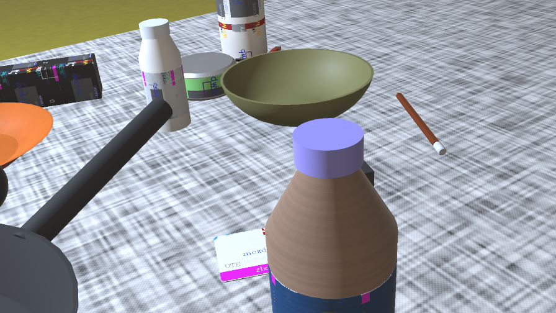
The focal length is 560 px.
line length the spot at pixel (442, 249) to the bottle at (163, 72)	33.1 centimetres
straight-line distance the can at (205, 74) to the bowl at (297, 84)	11.0 centimetres
measured depth of the can at (205, 74)	66.8 centimetres
the bowl at (297, 84) distance to camera	68.0 centimetres
nearer item, the spot at pixel (23, 268) vs the pencil at (421, 125)	the spot at pixel (23, 268)
which nearer the spot at pixel (23, 228) or the bottle at (163, 72)	the spot at pixel (23, 228)
farther of the spot at pixel (442, 249) and the spot at pixel (150, 149)	the spot at pixel (150, 149)
depth to the spot at pixel (164, 93)	59.3 centimetres
